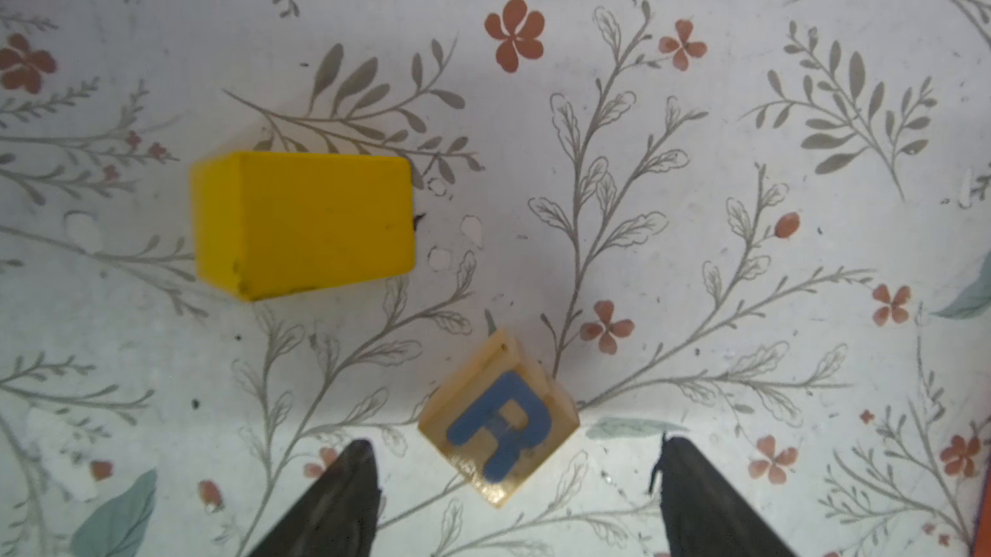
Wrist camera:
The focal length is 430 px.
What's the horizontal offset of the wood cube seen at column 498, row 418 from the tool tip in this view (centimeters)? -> 0.6 centimetres left
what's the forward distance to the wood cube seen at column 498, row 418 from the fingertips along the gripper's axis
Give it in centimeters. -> 1.3 centimetres
